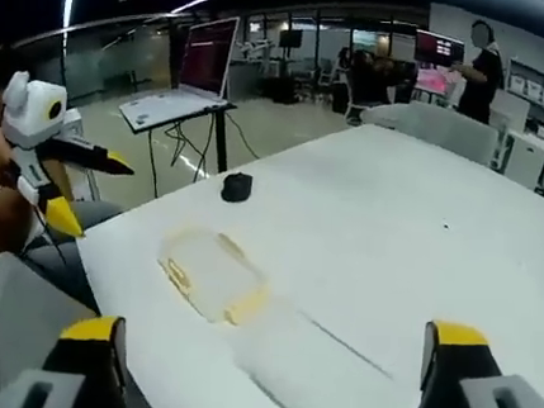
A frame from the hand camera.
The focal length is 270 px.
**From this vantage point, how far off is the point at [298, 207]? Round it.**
54 cm.

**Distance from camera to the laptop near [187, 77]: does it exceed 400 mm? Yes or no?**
Yes.

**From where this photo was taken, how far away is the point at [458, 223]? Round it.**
51 cm.

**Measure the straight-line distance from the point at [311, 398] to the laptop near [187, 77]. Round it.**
92 cm.

